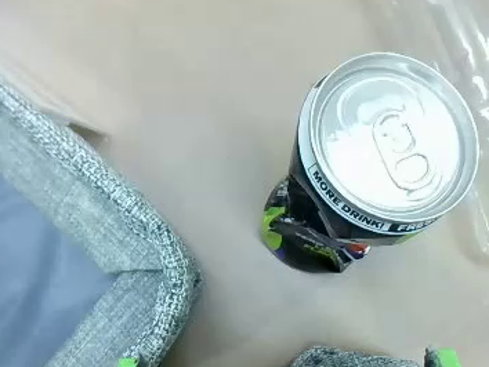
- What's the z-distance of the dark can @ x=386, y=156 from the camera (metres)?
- I'd say 0.141 m.
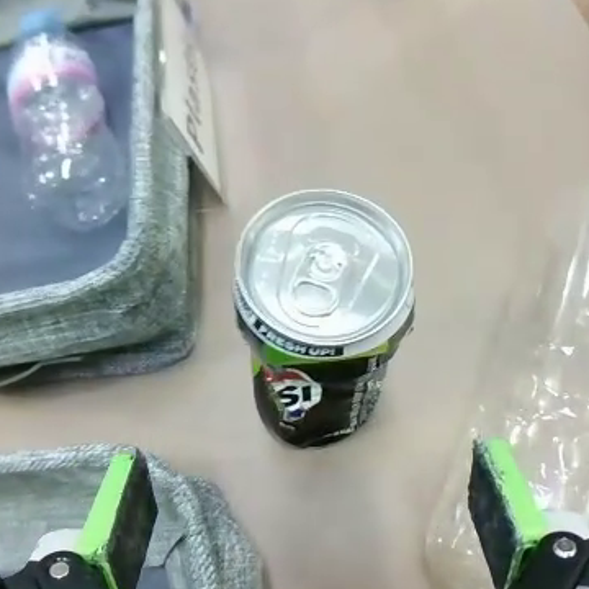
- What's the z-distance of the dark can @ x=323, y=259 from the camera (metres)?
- I'd say 0.178 m.
